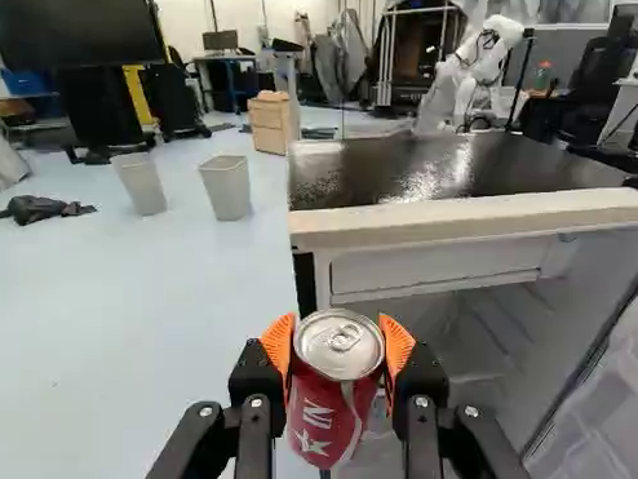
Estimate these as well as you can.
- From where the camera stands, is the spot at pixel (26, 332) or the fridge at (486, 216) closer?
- The fridge at (486, 216)
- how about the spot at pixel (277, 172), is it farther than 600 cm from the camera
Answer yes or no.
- No
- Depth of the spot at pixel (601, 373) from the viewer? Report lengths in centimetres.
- 34.7 cm
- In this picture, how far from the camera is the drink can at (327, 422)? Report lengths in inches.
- 7.0 in
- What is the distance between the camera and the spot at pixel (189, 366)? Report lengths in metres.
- 1.136 m
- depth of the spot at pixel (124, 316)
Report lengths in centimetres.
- 140.7 cm
